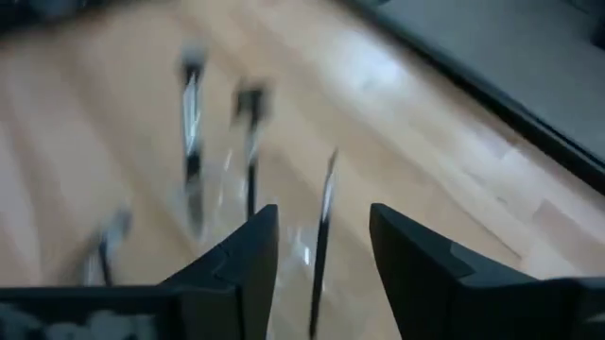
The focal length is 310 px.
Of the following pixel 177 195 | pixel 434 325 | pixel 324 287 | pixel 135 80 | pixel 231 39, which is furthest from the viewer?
pixel 231 39

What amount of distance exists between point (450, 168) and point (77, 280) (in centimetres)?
34.0

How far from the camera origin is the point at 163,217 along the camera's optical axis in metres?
0.257

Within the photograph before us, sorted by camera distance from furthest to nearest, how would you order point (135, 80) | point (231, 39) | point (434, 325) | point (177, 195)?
point (231, 39), point (135, 80), point (177, 195), point (434, 325)

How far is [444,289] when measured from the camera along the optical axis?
6.4cm

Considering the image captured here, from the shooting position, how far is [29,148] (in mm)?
279

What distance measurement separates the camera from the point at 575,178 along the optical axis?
318 millimetres

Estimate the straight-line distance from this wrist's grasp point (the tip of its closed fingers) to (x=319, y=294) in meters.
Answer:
0.151

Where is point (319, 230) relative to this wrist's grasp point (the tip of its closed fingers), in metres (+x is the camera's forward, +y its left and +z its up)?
(0.155, -0.006, -0.036)

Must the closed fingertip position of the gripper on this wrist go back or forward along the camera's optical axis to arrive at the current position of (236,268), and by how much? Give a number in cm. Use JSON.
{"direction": "back", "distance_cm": 4.6}

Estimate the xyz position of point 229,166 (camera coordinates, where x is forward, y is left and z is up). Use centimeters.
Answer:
(28.8, 6.7, 0.1)

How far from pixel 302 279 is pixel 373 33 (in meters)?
0.333

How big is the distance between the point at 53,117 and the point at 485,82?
0.470 m

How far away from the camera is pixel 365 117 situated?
1.097 feet

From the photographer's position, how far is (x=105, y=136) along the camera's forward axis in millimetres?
293

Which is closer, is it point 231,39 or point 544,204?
point 544,204

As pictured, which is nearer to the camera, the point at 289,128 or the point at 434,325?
the point at 434,325

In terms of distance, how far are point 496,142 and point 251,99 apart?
0.925 feet

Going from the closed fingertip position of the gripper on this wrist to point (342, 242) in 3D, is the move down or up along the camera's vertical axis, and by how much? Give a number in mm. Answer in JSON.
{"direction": "down", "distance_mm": 45}

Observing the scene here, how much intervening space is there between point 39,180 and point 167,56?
0.603 ft

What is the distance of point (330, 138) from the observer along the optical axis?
1.036 ft

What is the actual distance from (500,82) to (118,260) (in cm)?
47.2

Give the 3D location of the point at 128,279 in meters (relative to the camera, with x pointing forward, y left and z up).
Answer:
(0.230, 0.131, -0.084)

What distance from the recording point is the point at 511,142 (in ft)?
1.101

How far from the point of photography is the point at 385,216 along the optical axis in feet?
0.307

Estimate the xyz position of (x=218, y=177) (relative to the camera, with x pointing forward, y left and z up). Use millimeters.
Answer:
(282, 75, -9)

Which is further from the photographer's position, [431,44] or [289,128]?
[431,44]
